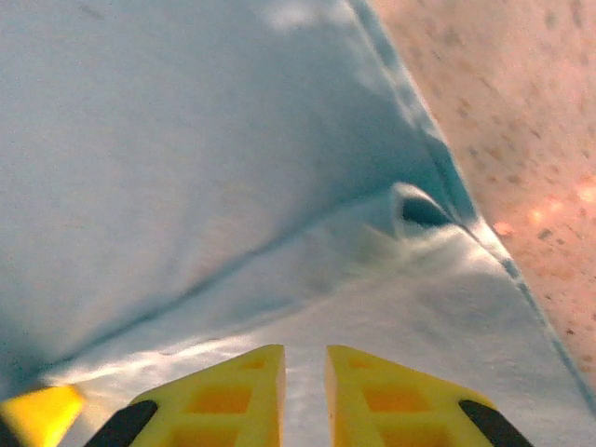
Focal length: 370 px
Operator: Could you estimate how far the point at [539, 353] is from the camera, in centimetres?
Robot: 11.6 centimetres
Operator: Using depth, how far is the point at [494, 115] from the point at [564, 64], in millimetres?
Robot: 17 millimetres
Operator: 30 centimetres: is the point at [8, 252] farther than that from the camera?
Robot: No
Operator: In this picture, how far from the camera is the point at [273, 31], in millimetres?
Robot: 99 millimetres
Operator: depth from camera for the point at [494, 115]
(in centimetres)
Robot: 9.1 centimetres
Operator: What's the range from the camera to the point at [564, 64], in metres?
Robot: 0.082 metres
